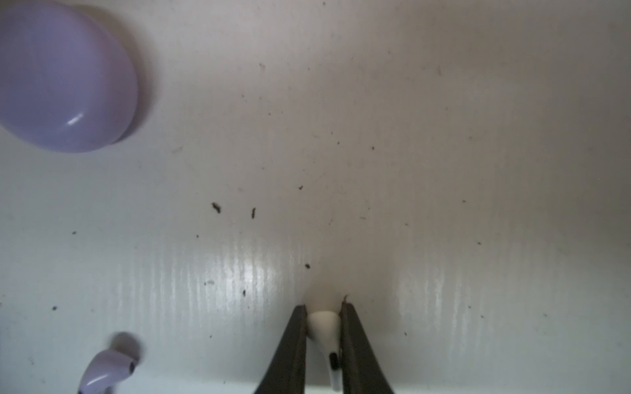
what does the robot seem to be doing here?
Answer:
picking up or placing a small item
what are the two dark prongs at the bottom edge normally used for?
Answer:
they're used for grabbing and holding things.
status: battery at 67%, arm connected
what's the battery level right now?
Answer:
the battery is at 67%.
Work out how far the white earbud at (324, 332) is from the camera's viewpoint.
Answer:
0.090 meters.
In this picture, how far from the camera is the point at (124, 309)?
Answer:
0.099 meters.
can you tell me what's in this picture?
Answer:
a dark two-fingered gripper has a small whitish piece between its tips over a pale, speckled surface, with a smooth rounded lavender object at the top left and a small lavender piece at the bottom left.
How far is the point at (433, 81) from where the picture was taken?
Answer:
0.090 meters.
